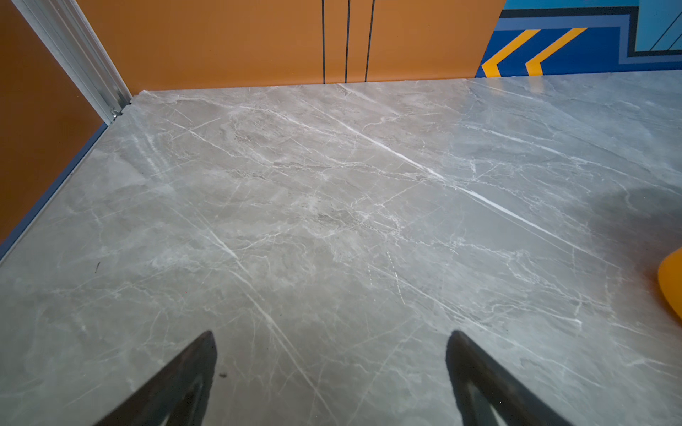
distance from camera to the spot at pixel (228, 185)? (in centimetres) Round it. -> 25
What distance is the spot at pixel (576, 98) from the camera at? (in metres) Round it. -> 0.36
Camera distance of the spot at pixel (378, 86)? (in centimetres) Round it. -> 38
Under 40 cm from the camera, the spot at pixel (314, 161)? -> Yes.
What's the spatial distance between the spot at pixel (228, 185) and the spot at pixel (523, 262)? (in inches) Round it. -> 11
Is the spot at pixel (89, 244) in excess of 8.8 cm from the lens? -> Yes.
